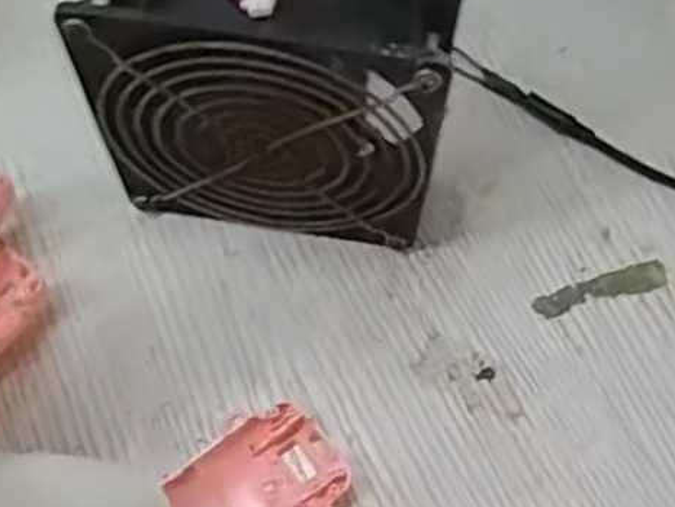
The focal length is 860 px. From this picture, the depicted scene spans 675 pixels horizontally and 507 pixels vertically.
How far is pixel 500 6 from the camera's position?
40.8 centimetres

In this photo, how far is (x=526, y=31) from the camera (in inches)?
15.92

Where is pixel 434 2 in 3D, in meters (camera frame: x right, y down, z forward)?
(0.031, -0.078, 0.276)

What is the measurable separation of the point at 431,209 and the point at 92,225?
0.470 ft

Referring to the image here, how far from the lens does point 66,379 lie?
0.334 metres

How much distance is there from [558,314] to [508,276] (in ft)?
0.082

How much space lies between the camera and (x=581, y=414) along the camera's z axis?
326mm

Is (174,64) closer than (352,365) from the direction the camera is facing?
Yes

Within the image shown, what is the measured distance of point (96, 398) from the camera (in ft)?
1.086

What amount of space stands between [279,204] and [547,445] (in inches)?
5.45

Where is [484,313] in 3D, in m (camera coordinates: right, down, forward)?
(0.059, 0.024, 0.345)

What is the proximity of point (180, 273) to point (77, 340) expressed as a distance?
0.049m

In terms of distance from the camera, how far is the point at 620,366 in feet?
1.100

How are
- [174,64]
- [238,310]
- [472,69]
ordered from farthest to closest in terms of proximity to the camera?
[472,69]
[238,310]
[174,64]

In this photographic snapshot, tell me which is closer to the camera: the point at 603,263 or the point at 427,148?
the point at 427,148

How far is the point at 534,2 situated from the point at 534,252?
0.131 meters

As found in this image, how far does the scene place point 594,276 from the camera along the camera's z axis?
0.352m

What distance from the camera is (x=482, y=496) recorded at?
0.313 meters

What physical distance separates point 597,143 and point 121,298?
0.213 meters

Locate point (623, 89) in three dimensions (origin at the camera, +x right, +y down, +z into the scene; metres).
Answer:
(0.126, -0.072, 0.385)

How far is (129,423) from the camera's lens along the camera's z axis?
1.067ft

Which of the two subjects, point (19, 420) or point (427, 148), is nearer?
point (427, 148)

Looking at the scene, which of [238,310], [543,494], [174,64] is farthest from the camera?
[238,310]
